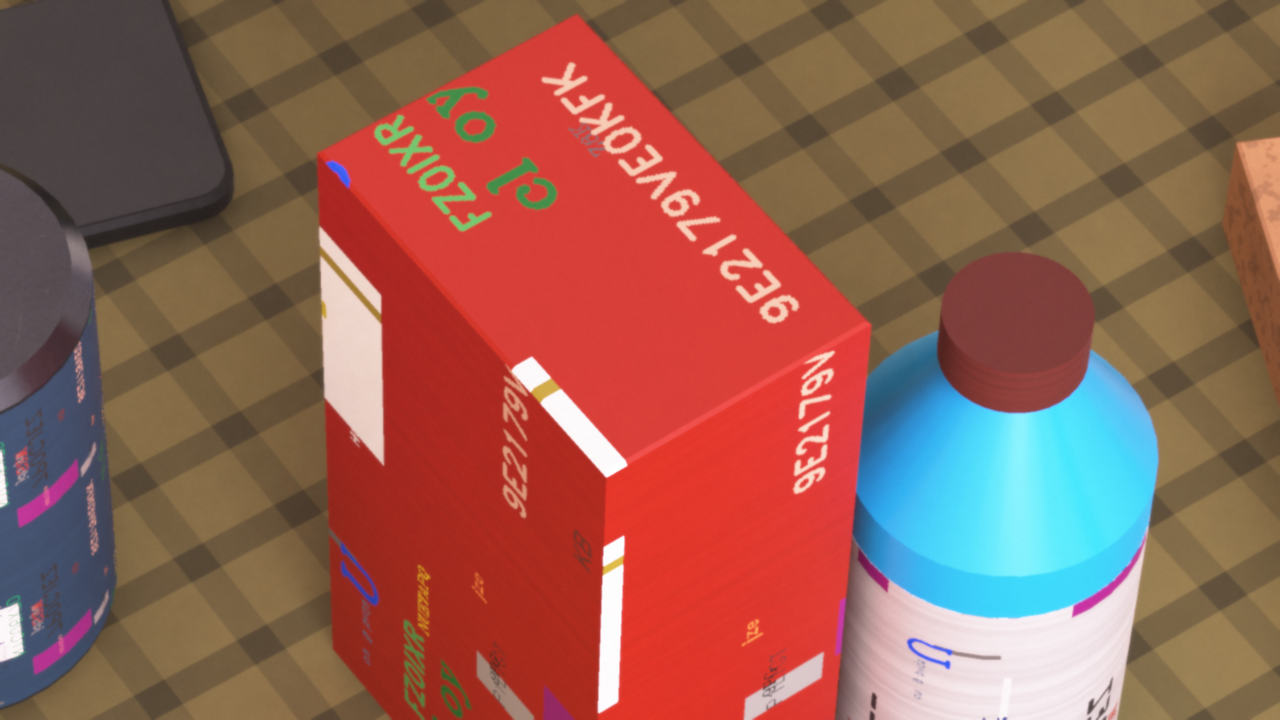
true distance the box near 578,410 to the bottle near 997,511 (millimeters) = 103
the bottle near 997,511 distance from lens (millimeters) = 1124
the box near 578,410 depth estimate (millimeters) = 1064
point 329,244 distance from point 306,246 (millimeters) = 185
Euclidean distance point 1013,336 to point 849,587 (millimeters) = 81
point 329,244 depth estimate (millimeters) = 1119
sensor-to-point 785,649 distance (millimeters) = 1150
